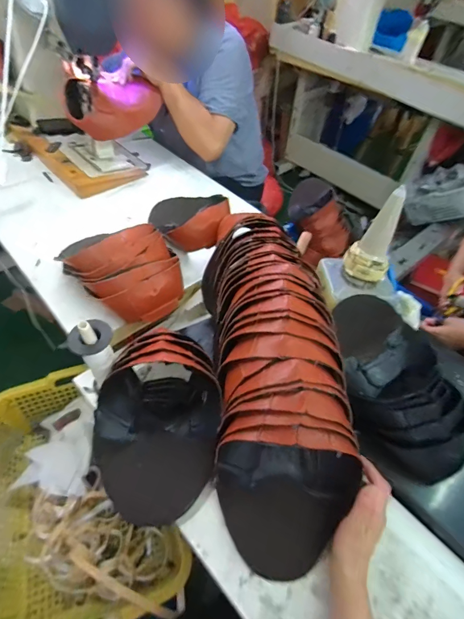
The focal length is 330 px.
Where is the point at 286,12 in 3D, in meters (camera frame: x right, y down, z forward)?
(0.348, -1.882, 2.112)

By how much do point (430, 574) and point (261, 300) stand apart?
45.3cm

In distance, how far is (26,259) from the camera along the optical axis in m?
0.71

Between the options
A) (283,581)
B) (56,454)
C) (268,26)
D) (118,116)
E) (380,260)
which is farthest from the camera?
(268,26)

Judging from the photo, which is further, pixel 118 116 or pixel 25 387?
pixel 118 116

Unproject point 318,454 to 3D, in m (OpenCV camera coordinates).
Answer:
(0.123, 0.207, 0.474)

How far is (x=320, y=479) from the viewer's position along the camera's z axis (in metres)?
0.47

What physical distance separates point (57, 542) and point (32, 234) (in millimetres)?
647

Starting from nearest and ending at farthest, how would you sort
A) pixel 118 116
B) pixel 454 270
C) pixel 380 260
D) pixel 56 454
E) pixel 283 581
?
1. pixel 283 581
2. pixel 380 260
3. pixel 56 454
4. pixel 118 116
5. pixel 454 270

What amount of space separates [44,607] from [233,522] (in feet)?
1.52

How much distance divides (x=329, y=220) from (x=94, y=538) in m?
1.17

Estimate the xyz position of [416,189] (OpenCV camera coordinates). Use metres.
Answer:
(0.962, -0.624, 1.735)

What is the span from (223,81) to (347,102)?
1.61 m

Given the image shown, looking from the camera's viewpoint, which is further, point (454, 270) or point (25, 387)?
point (454, 270)

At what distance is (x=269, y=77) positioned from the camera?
2.10 meters

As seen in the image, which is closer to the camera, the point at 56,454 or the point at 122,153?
the point at 56,454

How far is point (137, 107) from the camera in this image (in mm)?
866

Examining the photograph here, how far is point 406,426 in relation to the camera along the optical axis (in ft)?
1.54

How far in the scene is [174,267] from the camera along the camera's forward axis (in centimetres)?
60.7

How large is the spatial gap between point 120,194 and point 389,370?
29.76 inches

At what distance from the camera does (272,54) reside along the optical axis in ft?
6.63

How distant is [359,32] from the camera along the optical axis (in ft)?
6.16

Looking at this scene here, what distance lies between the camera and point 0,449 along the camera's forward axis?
0.77 meters
